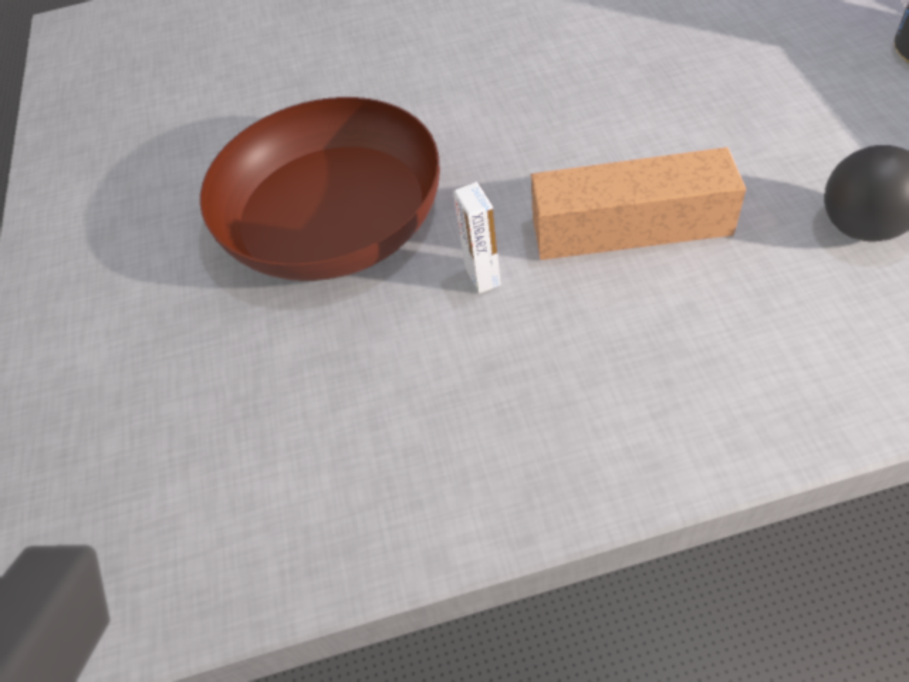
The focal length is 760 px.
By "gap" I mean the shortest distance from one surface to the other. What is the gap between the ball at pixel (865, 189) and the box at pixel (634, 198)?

3.7 cm

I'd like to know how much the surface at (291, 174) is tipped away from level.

0°

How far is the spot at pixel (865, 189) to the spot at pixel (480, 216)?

16.5 cm

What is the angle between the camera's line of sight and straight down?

36°

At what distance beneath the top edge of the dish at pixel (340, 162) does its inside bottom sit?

2.4 cm

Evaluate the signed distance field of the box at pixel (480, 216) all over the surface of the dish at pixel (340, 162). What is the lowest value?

2.4 cm

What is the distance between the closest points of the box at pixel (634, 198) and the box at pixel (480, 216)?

2.3 cm

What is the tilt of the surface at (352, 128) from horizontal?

57°

